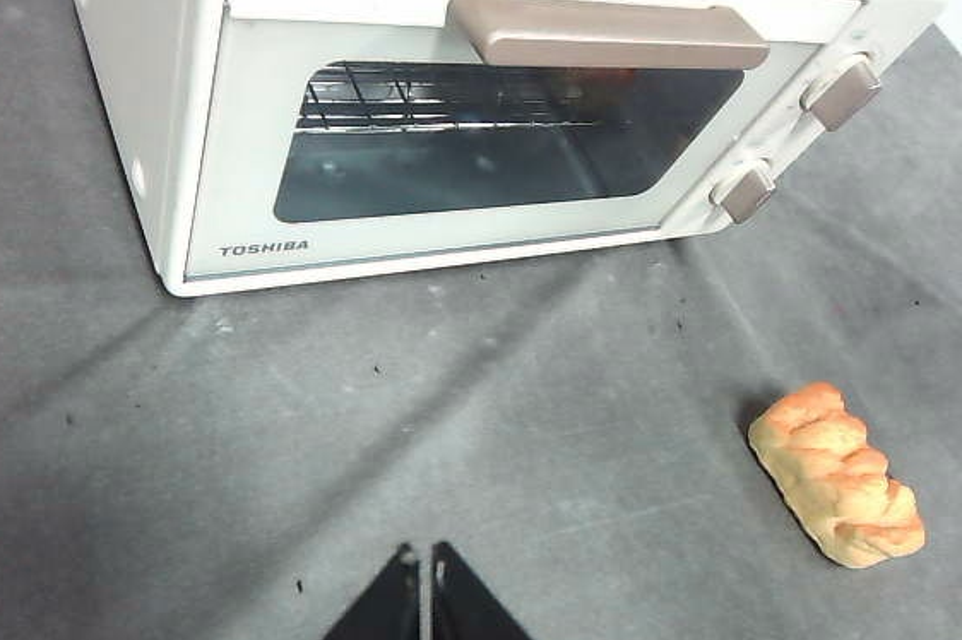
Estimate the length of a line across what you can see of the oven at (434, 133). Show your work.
Real span ≈ 37.9 cm
Edge pixels: (113, 133), (822, 133)
Apparent span = 822 - 113 = 709 px
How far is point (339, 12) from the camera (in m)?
0.245
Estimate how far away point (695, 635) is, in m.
0.390
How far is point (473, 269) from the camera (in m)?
0.463
